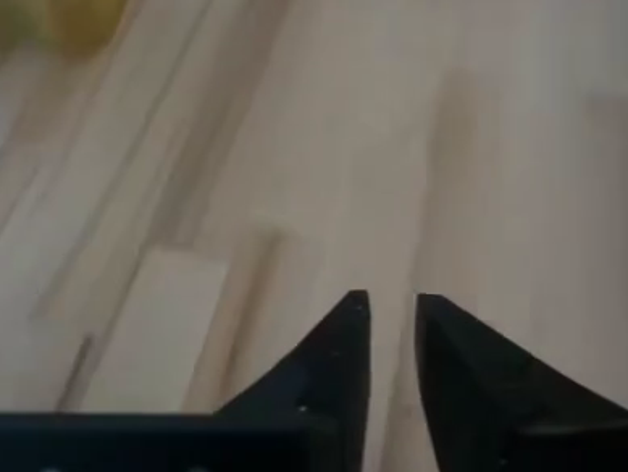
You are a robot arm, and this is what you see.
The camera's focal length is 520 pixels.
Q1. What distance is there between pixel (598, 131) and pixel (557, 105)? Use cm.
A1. ~3.0 cm

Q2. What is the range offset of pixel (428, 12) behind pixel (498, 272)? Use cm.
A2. ~7.2 cm

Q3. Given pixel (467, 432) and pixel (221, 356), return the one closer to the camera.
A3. pixel (467, 432)

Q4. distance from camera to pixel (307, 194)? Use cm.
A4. ~28.8 cm

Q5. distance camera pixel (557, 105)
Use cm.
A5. ~32.7 cm

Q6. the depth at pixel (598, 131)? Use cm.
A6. ~32.1 cm

